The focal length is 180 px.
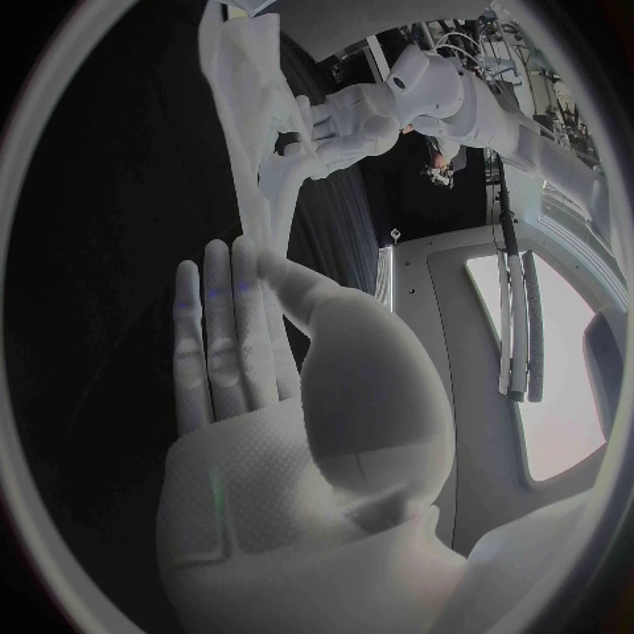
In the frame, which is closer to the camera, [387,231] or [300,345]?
[300,345]

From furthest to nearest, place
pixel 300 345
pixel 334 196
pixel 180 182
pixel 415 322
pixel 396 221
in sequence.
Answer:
pixel 396 221
pixel 415 322
pixel 334 196
pixel 300 345
pixel 180 182

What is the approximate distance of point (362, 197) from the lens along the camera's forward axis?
204.4cm

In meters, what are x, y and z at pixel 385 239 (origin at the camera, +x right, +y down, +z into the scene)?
(1.176, -0.985, 2.642)

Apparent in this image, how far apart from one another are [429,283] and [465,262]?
0.546 m

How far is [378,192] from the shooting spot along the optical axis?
2.258 m

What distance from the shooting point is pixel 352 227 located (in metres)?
1.484

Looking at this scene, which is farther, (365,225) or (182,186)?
(365,225)

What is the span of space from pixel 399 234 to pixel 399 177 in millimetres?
713

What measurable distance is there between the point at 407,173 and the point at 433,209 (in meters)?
0.570

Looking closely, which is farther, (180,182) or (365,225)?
(365,225)

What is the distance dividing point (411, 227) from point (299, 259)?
2.411 metres

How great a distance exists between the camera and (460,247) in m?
1.814

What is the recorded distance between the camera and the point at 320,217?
3.186 ft

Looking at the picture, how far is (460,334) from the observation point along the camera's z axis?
125.6 cm

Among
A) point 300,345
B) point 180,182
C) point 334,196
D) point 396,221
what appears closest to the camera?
point 180,182

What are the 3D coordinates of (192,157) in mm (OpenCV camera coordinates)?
(-315, -333, 335)

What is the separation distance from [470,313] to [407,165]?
5.705 feet

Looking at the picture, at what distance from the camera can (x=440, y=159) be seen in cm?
117.9

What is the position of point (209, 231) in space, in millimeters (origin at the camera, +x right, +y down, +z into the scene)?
(-264, -173, 394)

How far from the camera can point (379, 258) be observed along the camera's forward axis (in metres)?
2.517

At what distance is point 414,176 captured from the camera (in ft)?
6.334

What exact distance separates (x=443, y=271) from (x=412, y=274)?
0.391m
